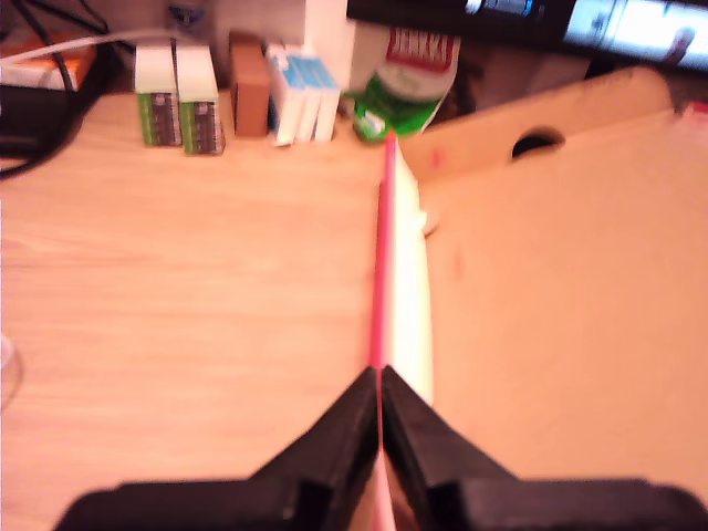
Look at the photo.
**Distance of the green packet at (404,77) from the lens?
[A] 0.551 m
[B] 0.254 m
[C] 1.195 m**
[A]

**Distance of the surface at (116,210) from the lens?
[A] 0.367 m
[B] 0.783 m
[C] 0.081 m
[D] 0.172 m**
[A]

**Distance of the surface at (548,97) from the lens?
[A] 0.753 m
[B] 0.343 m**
[B]

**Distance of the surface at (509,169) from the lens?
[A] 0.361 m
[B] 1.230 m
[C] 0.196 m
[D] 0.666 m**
[A]

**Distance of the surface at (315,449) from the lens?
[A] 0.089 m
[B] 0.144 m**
[A]

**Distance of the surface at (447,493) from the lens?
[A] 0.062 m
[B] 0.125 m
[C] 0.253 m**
[A]

